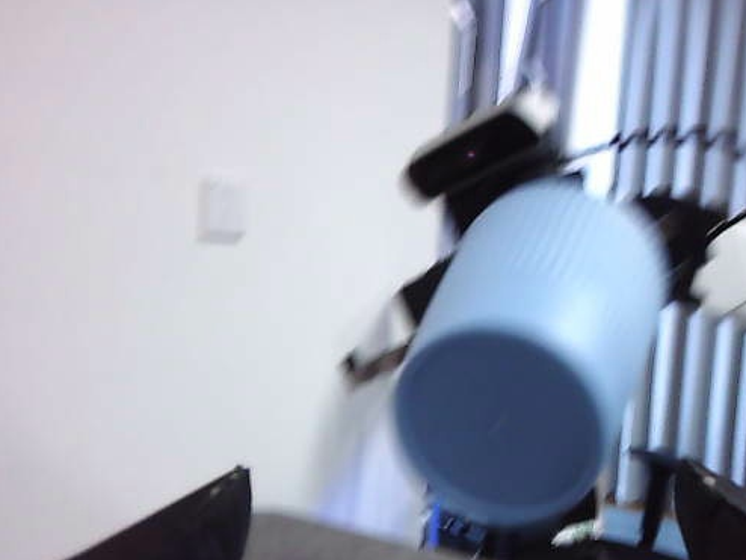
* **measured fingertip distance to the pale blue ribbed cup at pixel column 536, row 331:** 0.06 m.
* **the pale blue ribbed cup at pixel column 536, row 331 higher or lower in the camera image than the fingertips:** Higher.
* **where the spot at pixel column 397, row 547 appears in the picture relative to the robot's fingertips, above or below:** Below.
